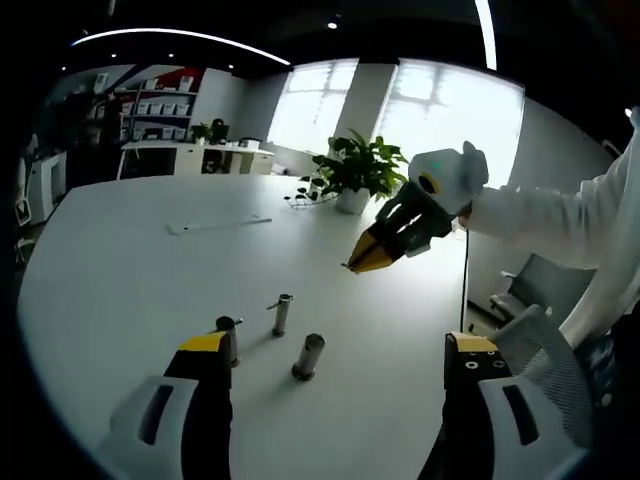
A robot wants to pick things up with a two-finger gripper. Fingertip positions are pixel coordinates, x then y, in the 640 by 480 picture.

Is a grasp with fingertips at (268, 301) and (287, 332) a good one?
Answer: Yes

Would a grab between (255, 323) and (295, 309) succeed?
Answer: Yes

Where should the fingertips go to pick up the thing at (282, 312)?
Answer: [[255, 314], [300, 316]]

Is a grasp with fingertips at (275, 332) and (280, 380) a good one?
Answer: No

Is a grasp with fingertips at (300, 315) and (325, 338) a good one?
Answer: No

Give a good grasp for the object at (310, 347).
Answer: [[285, 352], [331, 361]]

